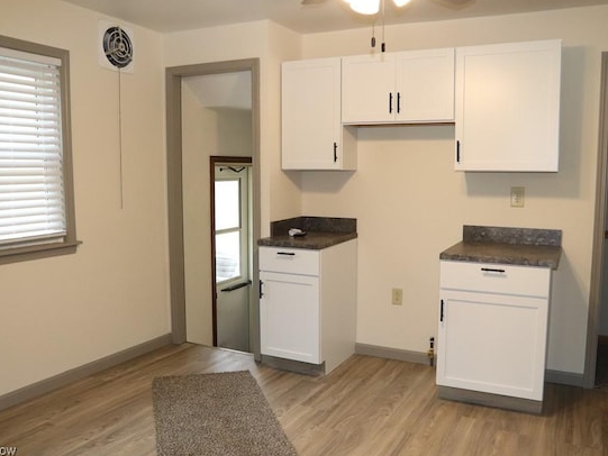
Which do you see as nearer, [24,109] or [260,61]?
[24,109]

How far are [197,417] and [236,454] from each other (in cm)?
48

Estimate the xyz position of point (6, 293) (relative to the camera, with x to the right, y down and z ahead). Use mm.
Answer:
(-1646, 363, 3123)

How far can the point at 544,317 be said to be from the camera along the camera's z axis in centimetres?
295

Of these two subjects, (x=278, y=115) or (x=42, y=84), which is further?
(x=278, y=115)

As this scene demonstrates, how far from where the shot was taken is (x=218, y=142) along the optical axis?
4.77 m

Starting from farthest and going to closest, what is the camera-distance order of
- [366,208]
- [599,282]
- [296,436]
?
[366,208]
[599,282]
[296,436]

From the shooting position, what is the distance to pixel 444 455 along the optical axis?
270 cm

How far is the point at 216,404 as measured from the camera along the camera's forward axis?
3.23 meters

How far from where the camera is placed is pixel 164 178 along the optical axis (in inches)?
166

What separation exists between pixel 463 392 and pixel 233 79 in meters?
2.65

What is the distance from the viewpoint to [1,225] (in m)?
3.12

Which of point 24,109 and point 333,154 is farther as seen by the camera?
point 333,154

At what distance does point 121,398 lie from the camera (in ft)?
11.0

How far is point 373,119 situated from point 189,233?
5.97 ft

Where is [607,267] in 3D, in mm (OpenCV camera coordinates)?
(2462, 324, 4496)

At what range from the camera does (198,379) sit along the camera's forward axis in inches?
143

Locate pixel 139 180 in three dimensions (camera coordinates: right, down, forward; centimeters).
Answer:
(-116, -34, 399)

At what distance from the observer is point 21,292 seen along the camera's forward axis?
3.21m

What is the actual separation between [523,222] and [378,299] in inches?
45.1

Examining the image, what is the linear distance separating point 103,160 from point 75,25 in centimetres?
84

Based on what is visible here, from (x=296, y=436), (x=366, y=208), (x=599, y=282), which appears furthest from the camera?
(x=366, y=208)

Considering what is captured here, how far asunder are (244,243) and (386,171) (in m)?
2.31
